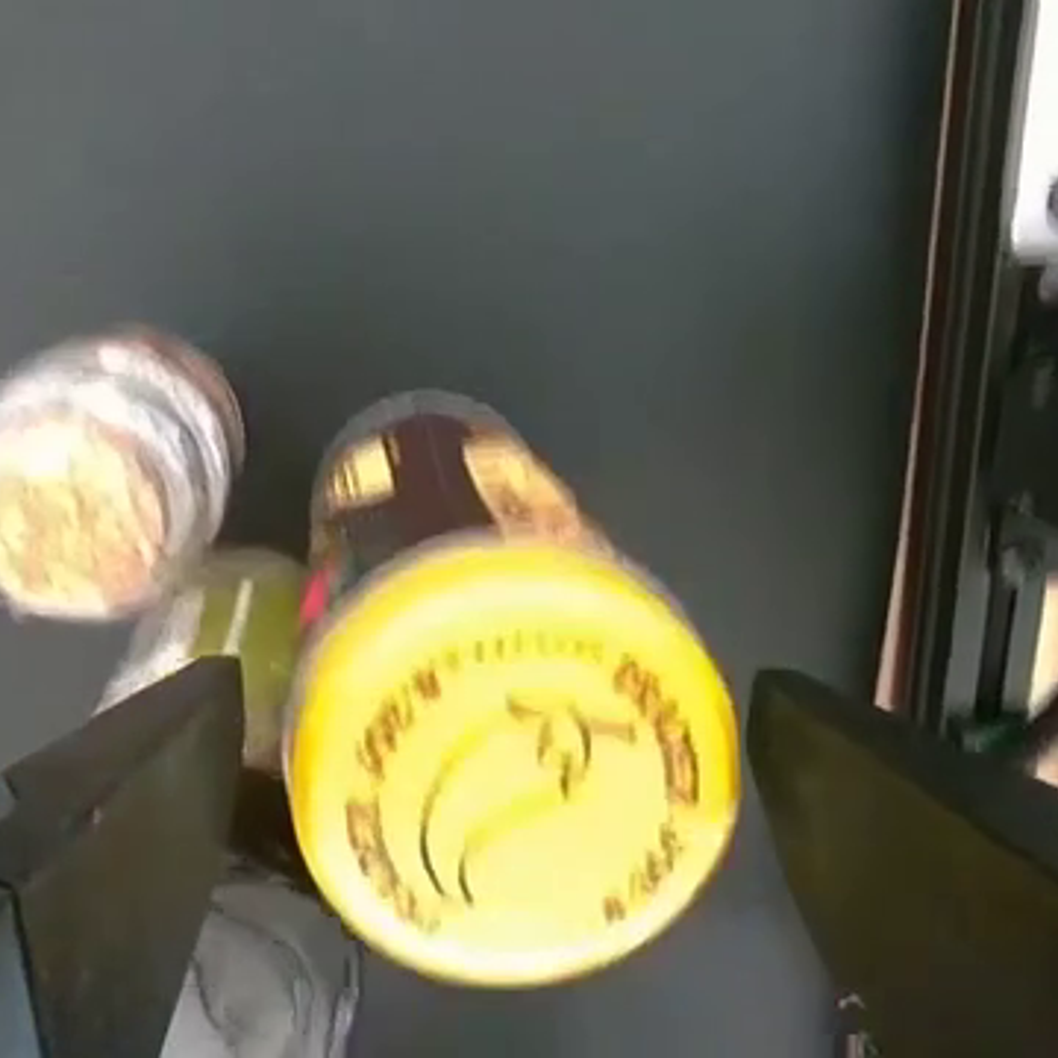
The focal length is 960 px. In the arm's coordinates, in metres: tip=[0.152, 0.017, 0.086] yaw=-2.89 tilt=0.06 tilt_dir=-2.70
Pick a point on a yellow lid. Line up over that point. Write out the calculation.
Yellow lid: at (512, 768)
Where the gripper would land: (507, 694)
Gap right in the picture ≈ -0.001 m
Gap up in the picture ≈ -0.001 m
Picture right, in the arm's axes = (cos(yaw), sin(yaw)) = (cos(-2.89), sin(-2.89)) = (-0.969, -0.249)
Picture up, in the arm's axes = (-sin(yaw), cos(yaw)) = (0.249, -0.969)
Move = gap right × picture right + gap up × picture up = -0.001 × (-0.969, -0.249) + (-0.001) × (0.249, -0.969) = (0.001, 0.001) m
Target = tip + move = (0.152, 0.017) + (0.001, 0.001) = (0.153, 0.018) m
Distance to move = √(0.001² + 0.001²) = 0.001 m
Lined up before the move (within 0.02 m)? 0.001 < 0.02, so yes
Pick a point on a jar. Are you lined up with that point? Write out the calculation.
Jar: at (95, 451)
Where the gripper would land: (507, 694)
Gap right in the picture ≈ -0.054 m
Gap up in the picture ≈ 0.018 m
Picture right, in the arm's axes = (cos(yaw), sin(yaw)) = (cos(-2.89), sin(-2.89)) = (-0.969, -0.249)
Picture up, in the arm's axes = (-sin(yaw), cos(yaw)) = (0.249, -0.969)
Move = gap right × picture right + gap up × picture up = -0.054 × (-0.969, -0.249) + 0.018 × (0.249, -0.969) = (0.057, -0.004) m
Target = tip + move = (0.152, 0.017) + (0.057, -0.004) = (0.209, 0.013) m
Distance to move = √(0.057² + (-0.004)²) = 0.057 m
Lined up (within 0.02 m)? 0.057 ≥ 0.02, so no
